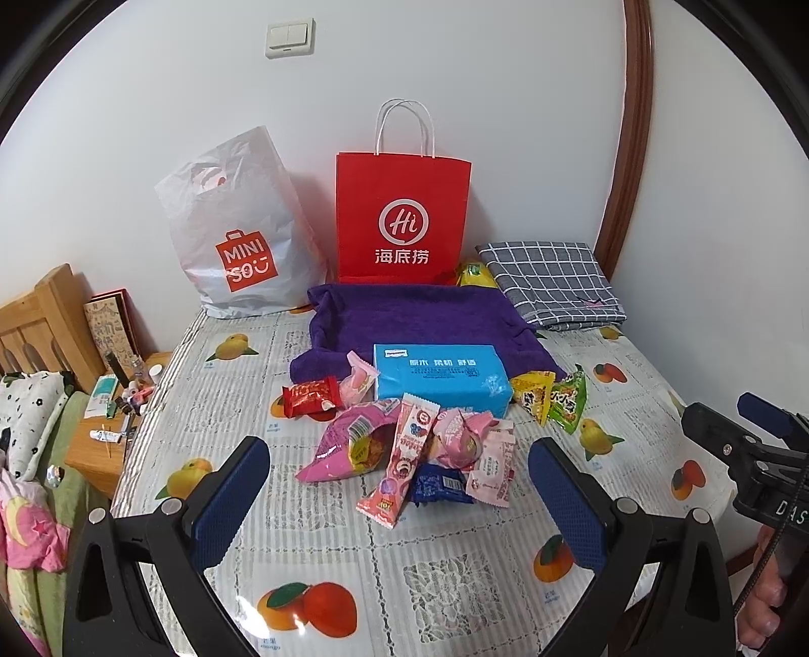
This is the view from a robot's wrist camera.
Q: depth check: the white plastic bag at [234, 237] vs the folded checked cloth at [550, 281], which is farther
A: The folded checked cloth, I'd say.
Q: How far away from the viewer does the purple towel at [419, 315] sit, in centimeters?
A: That's 54.6 centimeters.
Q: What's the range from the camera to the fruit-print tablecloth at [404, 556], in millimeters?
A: 233 millimeters or so.
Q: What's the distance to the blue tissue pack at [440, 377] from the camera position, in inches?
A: Depth: 13.4 inches.
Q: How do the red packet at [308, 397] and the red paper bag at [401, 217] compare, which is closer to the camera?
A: The red packet is closer.
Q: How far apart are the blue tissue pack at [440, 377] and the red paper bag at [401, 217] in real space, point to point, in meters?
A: Roughly 0.301 meters in a straight line.
